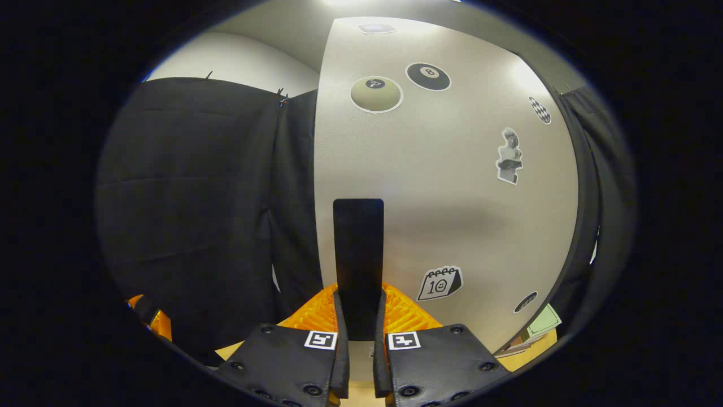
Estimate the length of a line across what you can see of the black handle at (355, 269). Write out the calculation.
Actual size ≈ 3.2 cm
Opposite edges: (336, 269), (382, 269)
Size in the image = 382 − 336 = 46 px
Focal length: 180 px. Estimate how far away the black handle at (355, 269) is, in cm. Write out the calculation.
Depth = focal length × actual size ÷ size in the image = 180 × 3.2 ÷ 46 = 12.5 cm
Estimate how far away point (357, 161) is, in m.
0.150
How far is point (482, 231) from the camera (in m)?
0.148
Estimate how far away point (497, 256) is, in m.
0.151
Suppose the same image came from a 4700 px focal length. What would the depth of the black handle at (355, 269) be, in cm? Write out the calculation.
Depth = focal length × actual size ÷ size in the image = 4700 × 3.2 ÷ 46 = 327.0 cm
